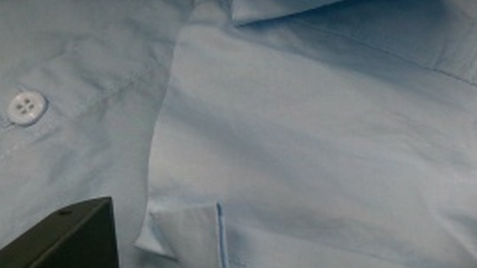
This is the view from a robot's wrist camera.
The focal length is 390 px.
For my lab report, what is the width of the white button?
Probably around 10 mm.
